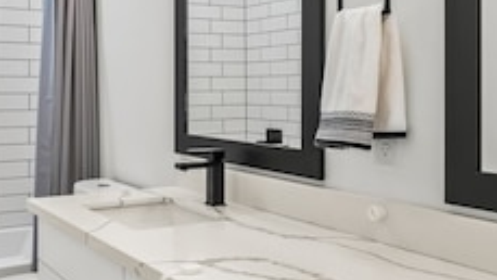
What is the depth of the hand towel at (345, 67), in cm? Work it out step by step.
Endpoints: (359, 7), (343, 146)
Physical size ≈ 33.0 cm
Size in pixels = √((359 − 343)² + (146 − 7)²) = 140 px
Focal length ≈ 650 px
Depth = focal length × physical size ÷ size in pixels = 650 × 33.0 ÷ 140 = 153.2 cm
